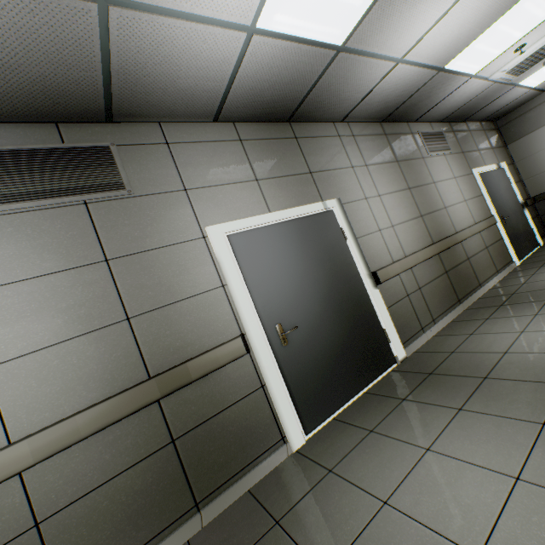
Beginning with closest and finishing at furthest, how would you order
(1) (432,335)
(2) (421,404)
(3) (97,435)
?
1. (3) (97,435)
2. (2) (421,404)
3. (1) (432,335)

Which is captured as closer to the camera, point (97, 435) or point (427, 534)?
point (427, 534)

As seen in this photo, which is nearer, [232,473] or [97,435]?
[97,435]

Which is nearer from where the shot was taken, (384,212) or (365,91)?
(365,91)

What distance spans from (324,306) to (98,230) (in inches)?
88.4

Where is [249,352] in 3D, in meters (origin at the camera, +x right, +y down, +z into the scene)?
(-0.21, 0.72, 2.43)

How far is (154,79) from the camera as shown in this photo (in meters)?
2.14

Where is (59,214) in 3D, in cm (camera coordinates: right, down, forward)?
(-161, -44, 205)

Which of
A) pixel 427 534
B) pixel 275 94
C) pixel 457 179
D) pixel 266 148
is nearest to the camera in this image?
pixel 427 534

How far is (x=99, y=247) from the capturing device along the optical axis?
2.12 metres

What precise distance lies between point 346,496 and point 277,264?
1926 mm

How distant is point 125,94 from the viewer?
2.17m

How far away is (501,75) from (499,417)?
5302mm

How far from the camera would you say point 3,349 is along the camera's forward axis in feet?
5.69

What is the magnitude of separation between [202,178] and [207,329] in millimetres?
1465

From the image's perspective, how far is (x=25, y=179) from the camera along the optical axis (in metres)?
2.00

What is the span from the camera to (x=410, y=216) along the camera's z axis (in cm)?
424

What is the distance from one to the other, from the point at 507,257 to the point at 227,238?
5944 millimetres

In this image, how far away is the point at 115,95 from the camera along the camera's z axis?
2.15 m

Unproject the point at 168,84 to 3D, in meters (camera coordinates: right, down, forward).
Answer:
(-0.86, -1.54, 2.23)

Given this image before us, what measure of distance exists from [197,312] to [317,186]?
2.15 metres

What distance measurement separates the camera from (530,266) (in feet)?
16.8

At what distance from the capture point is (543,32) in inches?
147
